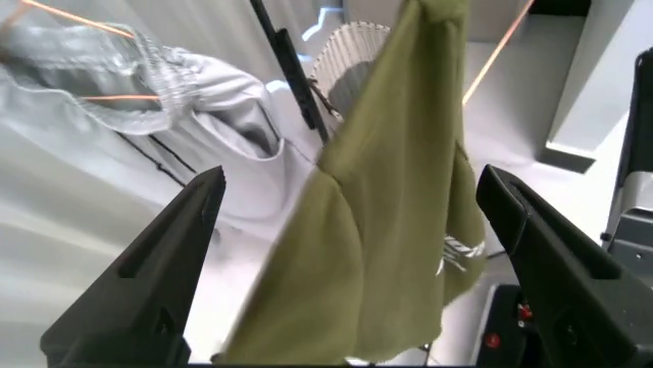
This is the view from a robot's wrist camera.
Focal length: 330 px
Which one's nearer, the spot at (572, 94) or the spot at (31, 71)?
the spot at (31, 71)
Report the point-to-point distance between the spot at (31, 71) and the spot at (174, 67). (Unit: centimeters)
16.6 centimeters
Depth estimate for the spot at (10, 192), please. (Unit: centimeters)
85.5 centimeters
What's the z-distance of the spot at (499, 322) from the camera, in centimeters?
78.8 centimeters
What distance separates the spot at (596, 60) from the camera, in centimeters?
80.0 centimeters
